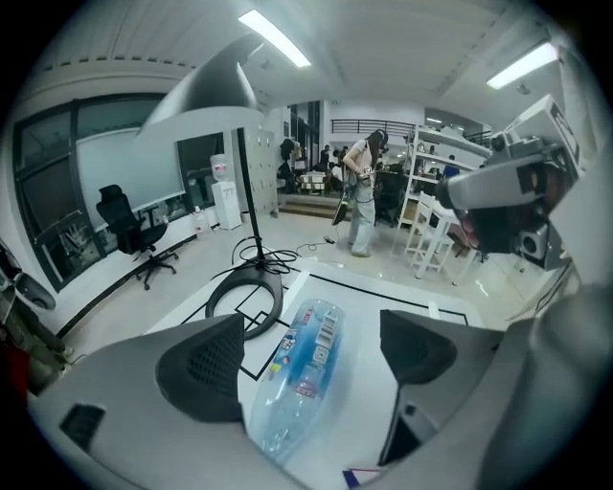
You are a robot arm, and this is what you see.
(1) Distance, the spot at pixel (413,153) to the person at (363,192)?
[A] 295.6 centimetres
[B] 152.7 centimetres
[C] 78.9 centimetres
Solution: [B]
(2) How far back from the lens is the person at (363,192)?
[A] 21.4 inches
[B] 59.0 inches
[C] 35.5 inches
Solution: [B]
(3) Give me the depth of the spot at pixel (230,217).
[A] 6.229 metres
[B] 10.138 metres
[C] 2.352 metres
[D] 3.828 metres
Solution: [C]
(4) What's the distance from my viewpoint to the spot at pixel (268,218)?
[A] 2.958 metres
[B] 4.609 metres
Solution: [A]
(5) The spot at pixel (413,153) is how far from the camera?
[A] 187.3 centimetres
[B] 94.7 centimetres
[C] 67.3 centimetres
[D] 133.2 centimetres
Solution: [A]
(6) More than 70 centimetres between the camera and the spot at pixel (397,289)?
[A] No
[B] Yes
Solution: [A]
